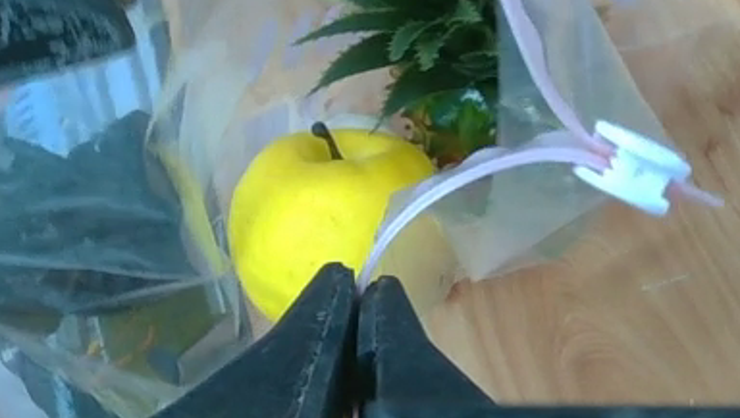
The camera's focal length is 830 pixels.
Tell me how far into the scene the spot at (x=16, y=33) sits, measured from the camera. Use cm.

It's 14cm away.

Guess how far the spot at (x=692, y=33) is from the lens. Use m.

0.39m.

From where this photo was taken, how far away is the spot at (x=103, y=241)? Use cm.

The spot at (x=103, y=241) sits about 39cm away.

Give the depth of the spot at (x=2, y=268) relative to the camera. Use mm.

Somewhere near 372mm.

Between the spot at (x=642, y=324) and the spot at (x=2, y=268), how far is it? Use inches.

Best guess: 11in.

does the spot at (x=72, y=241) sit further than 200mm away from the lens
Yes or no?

Yes.

